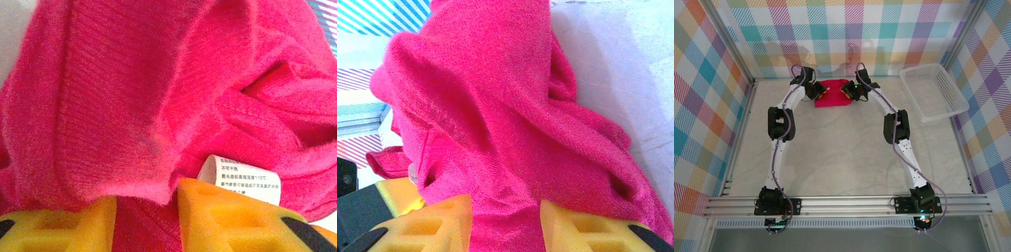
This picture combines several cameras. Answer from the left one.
Q: how far till the fingertips are even with the white tag at (241, 175)
In m, please.
A: 0.011 m.
Q: How far left/right must the TCP travel to sit in line with the white tag at (241, 175)?
A. 0.038 m to the left
B. 0.038 m to the right
A: B
